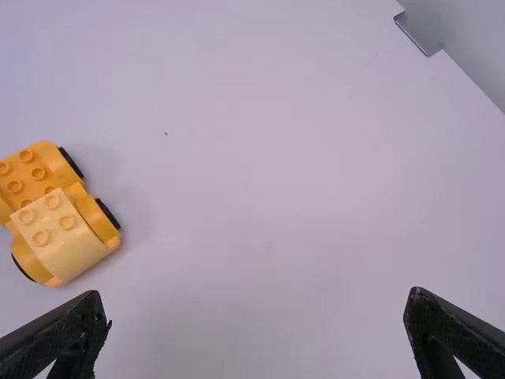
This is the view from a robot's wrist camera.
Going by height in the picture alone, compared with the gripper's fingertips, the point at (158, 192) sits higher.
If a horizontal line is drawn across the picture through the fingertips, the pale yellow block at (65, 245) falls above it.
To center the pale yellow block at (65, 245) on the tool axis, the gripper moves 11.5 centimetres to the left and 3.7 centimetres down.
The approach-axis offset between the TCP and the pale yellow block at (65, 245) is 8.3 centimetres.
